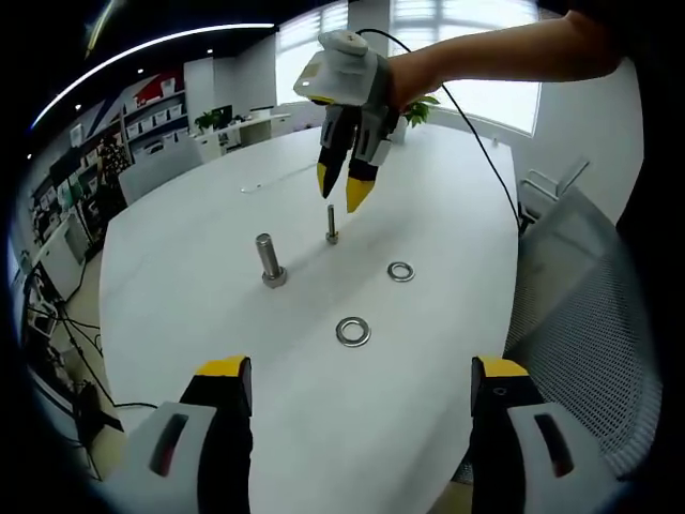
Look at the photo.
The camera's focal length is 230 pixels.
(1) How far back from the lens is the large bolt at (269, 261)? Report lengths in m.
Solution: 0.254 m.
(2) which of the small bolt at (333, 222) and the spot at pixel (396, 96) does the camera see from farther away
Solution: The small bolt at (333, 222).
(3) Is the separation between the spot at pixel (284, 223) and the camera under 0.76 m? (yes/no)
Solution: Yes.
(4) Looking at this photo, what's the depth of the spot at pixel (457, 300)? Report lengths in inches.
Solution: 10.3 in.
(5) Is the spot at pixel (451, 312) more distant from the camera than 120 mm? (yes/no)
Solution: Yes.
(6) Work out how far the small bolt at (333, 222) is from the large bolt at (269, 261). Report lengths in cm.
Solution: 11.4 cm.
